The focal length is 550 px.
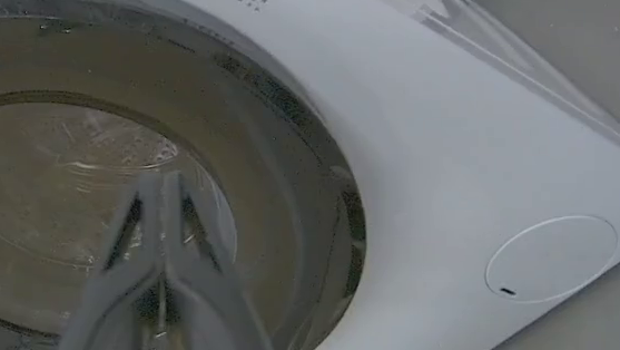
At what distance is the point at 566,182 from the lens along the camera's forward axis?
51.5cm

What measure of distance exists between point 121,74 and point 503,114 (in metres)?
0.28

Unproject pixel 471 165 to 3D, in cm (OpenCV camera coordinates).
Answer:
(12.3, -0.8, 48.4)

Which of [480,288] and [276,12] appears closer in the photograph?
[276,12]

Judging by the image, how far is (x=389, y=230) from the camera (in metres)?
0.52

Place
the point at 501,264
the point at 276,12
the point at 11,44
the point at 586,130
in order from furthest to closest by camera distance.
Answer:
the point at 501,264 > the point at 586,130 > the point at 276,12 > the point at 11,44

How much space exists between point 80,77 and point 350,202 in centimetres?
21.5

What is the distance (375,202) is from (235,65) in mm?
199

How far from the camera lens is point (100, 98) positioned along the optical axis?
1.181ft

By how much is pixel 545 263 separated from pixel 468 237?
0.289ft

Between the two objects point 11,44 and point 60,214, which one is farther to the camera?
point 60,214

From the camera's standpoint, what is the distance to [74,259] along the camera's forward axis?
0.54m

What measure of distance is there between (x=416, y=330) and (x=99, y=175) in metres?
0.36

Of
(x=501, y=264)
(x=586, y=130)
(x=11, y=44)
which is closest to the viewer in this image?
(x=11, y=44)

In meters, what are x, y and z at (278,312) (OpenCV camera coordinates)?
(-0.028, 0.123, 0.504)

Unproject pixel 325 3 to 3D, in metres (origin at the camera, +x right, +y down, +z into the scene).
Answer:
(0.010, -0.113, 0.373)

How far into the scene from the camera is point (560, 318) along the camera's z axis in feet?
2.11

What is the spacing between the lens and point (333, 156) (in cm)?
39.9

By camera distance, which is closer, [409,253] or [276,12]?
[276,12]

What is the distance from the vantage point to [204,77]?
0.35 m

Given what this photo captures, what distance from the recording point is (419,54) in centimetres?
41.1

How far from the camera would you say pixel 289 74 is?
1.201 feet

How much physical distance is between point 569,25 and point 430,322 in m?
0.44
